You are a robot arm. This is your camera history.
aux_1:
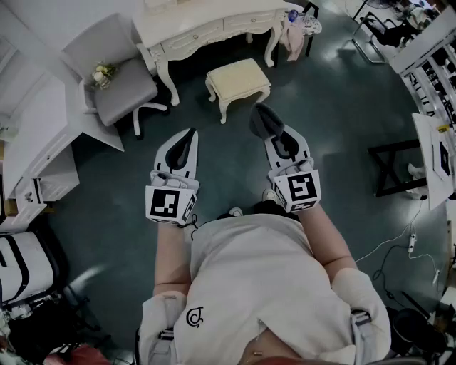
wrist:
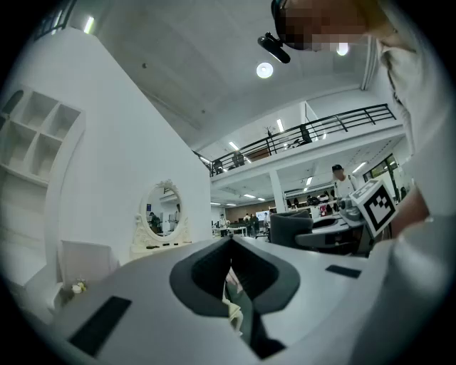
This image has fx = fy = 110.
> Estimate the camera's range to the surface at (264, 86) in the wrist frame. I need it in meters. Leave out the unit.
2.97
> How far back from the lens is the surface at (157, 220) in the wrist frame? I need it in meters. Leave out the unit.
0.99
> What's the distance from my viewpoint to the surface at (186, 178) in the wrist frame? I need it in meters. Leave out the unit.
1.45
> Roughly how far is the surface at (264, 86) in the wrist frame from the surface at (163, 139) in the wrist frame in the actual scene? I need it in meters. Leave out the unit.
3.95
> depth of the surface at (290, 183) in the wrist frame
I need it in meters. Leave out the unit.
4.45
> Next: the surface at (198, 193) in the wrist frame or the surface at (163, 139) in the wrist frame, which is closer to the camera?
surface at (163, 139) in the wrist frame
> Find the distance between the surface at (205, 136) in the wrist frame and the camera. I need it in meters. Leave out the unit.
4.95
